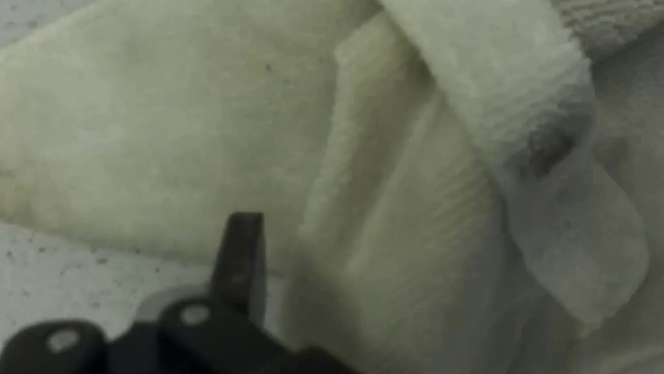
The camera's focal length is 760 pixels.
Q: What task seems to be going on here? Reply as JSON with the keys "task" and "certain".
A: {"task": "handling or folding a piece of fabric", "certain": false}
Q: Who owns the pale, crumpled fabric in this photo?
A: The photo can't show who owns the fabric.
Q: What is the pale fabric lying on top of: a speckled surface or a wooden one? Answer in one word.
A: Speckled
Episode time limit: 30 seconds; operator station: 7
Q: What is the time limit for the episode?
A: 30 seconds
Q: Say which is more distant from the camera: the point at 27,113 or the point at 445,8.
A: point at 27,113
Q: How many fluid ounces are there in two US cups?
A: Two US cups hold 16 US fluid ounces.
